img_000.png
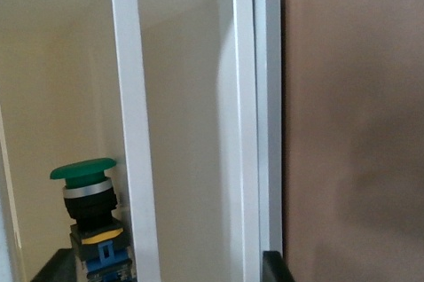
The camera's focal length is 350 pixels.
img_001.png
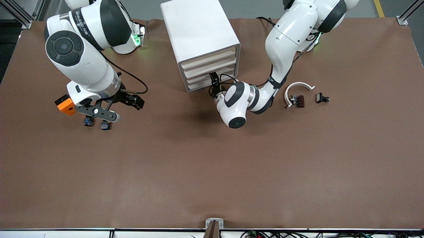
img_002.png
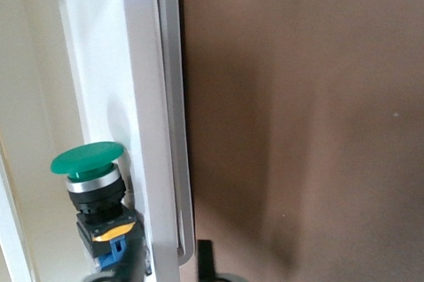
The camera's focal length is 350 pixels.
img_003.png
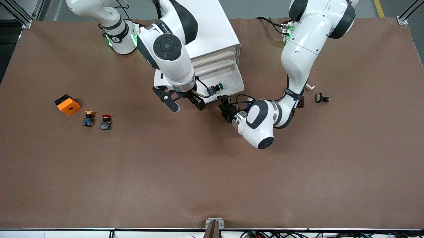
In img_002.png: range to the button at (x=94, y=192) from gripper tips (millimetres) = 54
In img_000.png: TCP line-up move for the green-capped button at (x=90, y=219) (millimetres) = left: 48, then up: 14
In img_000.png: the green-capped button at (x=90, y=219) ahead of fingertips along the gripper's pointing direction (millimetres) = 38
